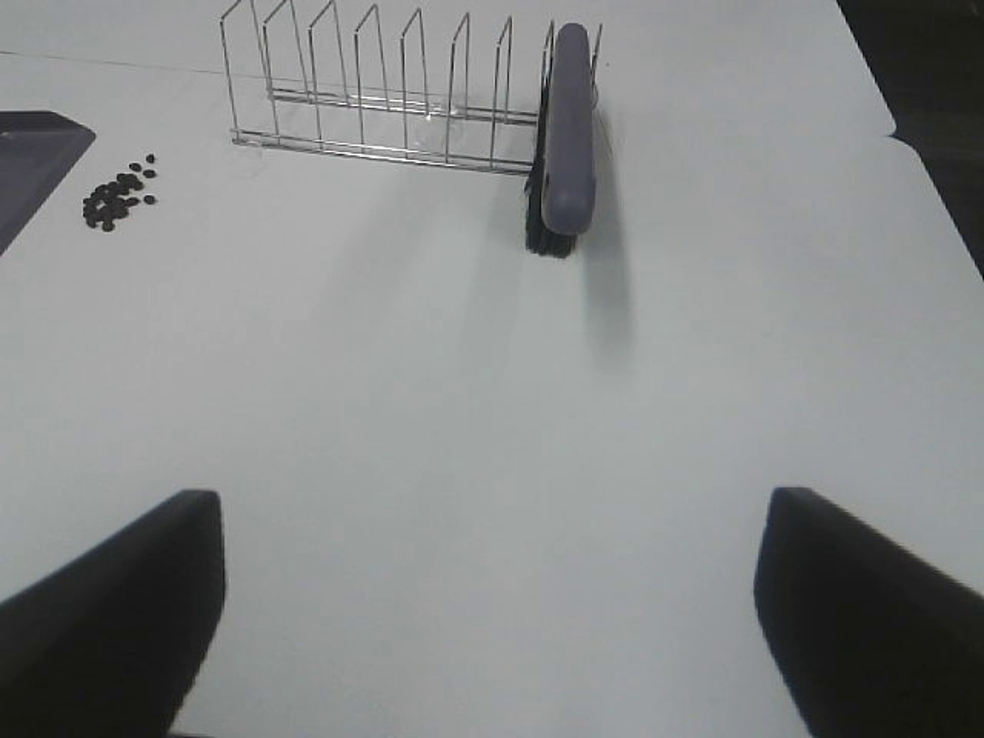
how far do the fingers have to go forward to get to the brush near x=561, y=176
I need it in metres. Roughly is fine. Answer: About 0.30 m.
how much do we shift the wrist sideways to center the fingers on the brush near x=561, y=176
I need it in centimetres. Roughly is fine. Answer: 4 cm to the right.
